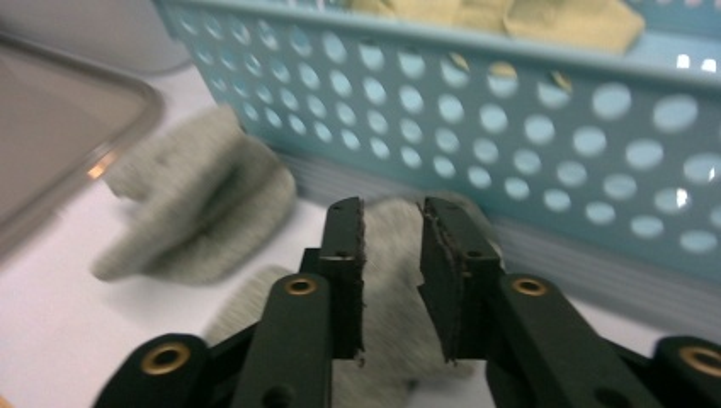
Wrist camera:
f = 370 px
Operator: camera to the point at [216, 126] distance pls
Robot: 155 millimetres
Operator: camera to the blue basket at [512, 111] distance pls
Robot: 120 millimetres
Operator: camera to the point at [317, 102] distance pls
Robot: 162 millimetres
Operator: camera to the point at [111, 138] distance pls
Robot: 221 millimetres
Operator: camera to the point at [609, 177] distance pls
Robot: 121 millimetres
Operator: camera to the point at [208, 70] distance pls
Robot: 183 millimetres
